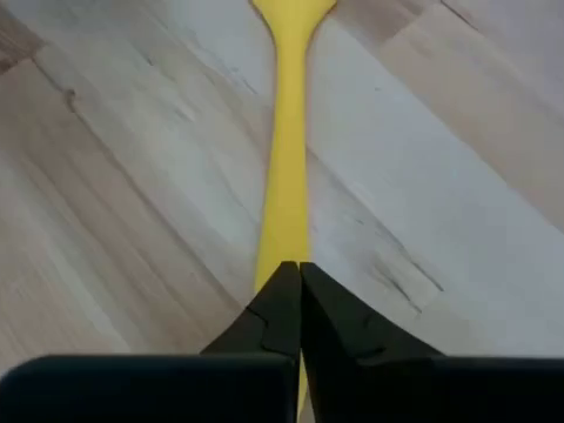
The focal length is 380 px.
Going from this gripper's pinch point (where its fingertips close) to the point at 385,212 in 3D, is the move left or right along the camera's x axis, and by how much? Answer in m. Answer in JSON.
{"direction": "right", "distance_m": 0.030}

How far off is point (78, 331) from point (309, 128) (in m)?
0.102

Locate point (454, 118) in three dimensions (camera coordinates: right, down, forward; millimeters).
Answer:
(62, -34, 142)

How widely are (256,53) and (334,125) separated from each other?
0.134 feet

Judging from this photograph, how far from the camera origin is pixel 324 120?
13.9cm

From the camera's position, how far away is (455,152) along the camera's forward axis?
13.8 centimetres

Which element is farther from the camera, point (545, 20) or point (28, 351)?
point (545, 20)

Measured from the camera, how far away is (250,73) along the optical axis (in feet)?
0.468

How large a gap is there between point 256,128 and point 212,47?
1.49 inches

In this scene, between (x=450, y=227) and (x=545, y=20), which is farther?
(x=545, y=20)

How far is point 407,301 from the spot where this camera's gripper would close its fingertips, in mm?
39

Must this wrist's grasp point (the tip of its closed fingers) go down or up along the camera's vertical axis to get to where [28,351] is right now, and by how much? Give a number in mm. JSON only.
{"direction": "down", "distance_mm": 25}

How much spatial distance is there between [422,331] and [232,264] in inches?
2.52

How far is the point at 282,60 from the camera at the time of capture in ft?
0.465

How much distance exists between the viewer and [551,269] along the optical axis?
0.424ft

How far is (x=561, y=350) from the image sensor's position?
0.123m

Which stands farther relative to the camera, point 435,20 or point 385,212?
point 435,20

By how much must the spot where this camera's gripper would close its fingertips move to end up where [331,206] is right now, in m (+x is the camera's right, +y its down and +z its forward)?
(0.012, -0.021, 0.022)

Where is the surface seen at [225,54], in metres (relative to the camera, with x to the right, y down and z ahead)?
(-0.022, -0.059, 0.144)

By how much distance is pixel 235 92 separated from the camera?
5.53 inches

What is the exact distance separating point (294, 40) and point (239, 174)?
5.6 cm

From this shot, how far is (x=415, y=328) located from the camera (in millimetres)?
123

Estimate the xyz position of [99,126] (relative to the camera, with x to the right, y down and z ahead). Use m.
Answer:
(-0.066, -0.031, 0.135)

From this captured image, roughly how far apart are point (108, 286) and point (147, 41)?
0.092 metres

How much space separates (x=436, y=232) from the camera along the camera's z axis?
0.131 meters
